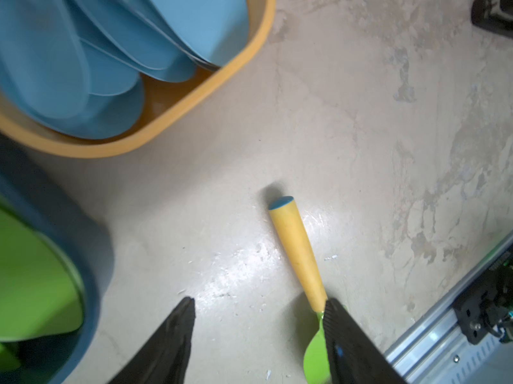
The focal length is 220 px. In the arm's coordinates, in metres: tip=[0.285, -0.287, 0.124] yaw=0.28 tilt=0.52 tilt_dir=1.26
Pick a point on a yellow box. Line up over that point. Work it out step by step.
Yellow box: pixel (10, 119)
Spot straight below the gripper: (228, 241)
Gap right in the image ≈ -0.103 m
Gap up in the image ≈ 0.079 m
Image right, in the arm's axes = (cos(yaw), sin(yaw)) = (cos(0.28), sin(0.28)) = (0.961, 0.276)
Image up, in the arm's axes = (-sin(yaw), cos(yaw)) = (-0.276, 0.961)
Move = gap right * image right + gap up * image up = -0.103 * (0.961, 0.276) + 0.079 * (-0.276, 0.961) = (-0.121, 0.047) m
Goal = tip + move = (0.285, -0.287) + (-0.121, 0.047) = (0.164, -0.240) m
Length of the move = sqrt((-0.121)^2 + 0.047^2) = 0.130 m
Already lined up (within 0.02 m)? 0.130 >= 0.02, so no
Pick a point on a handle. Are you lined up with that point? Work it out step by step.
Handle: pixel (283, 212)
Spot straight below the gripper: (228, 241)
Gap right in the image ≈ 0.044 m
Gap up in the image ≈ 0.026 m
Image right, in the arm's axes = (cos(yaw), sin(yaw)) = (cos(0.28), sin(0.28)) = (0.961, 0.276)
Image up, in the arm's axes = (-sin(yaw), cos(yaw)) = (-0.276, 0.961)
Move = gap right * image right + gap up * image up = 0.044 * (0.961, 0.276) + 0.026 * (-0.276, 0.961) = (0.035, 0.037) m
Goal = tip + move = (0.285, -0.287) + (0.035, 0.037) = (0.320, -0.250) m
Length of the move = sqrt(0.035^2 + 0.037^2) = 0.051 m
Lined up (within 0.02 m)? 0.051 >= 0.02, so no
